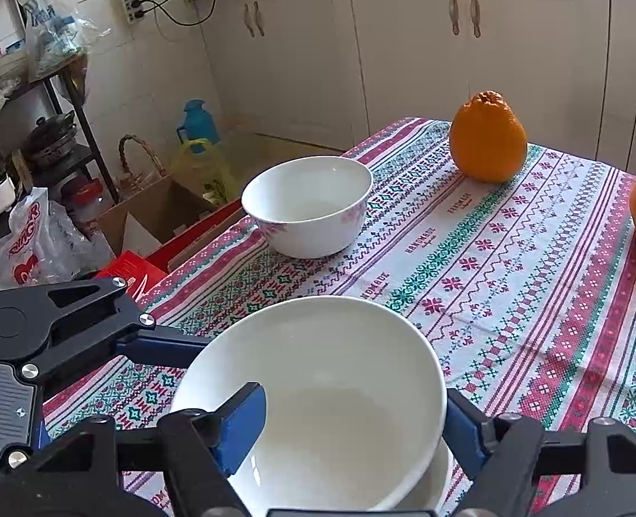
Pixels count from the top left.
I'm checking: the point at (558, 201) further than 80 cm from the camera? (Y/N)

N

Depth to the point at (354, 149), please. [centimeters]

About 52.0 cm from the camera.

Which is closest to the camera between the point at (493, 36) and the point at (323, 142)?

The point at (493, 36) is in front.

In three-dimensional space, how far apart are the point at (323, 142) and the point at (99, 348)? [centimeters]

That's roughly 152.9 cm.

From this vantage point, how far off is the point at (443, 346)? [centimeters]

27.4 cm from the camera.

Find the distance between the point at (238, 370) and the point at (443, 346). [centimeters]

Somewhere around 15.6 cm.

What is the distance between the camera and the point at (99, 348)? [centimeters]

Roughly 16.4 cm from the viewpoint.

Estimate, in the real 3D scene, the distance from the point at (493, 36) to the point at (558, 201). [centimeters]

Roughly 76.6 cm.

